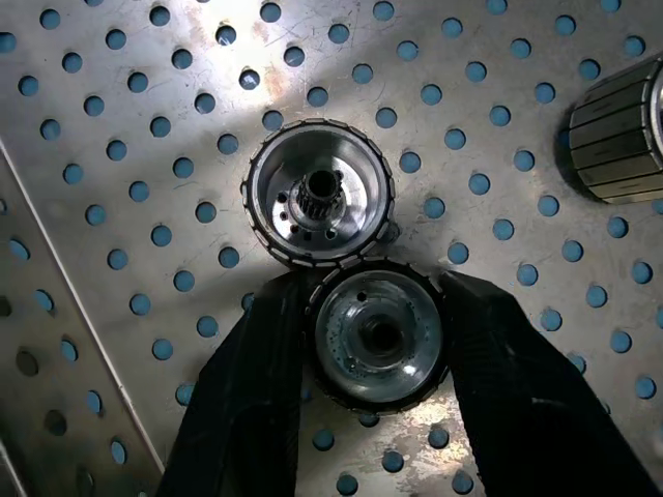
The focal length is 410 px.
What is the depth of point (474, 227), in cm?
11.9
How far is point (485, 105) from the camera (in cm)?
12.1
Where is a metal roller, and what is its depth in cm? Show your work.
Location: (615, 121)
Edge pixels: (616, 75), (616, 203)
Apparent span = 203 - 75 = 128 px
Real span ≈ 3.4 cm
Depth = focal length · real span / apparent span = 410 · 3.4 / 128 = 10.9 cm
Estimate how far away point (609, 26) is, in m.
0.122
